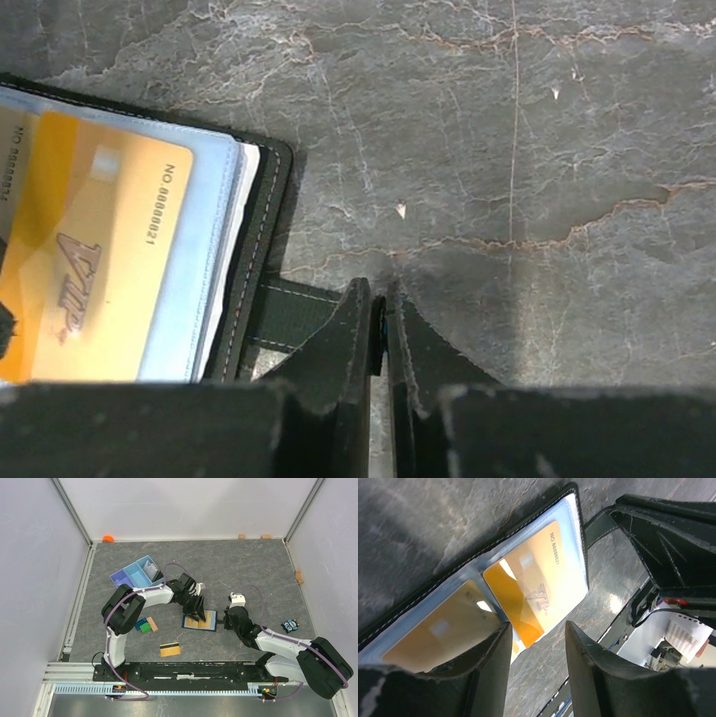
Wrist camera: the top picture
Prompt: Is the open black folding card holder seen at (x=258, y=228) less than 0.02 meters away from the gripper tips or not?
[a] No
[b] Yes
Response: a

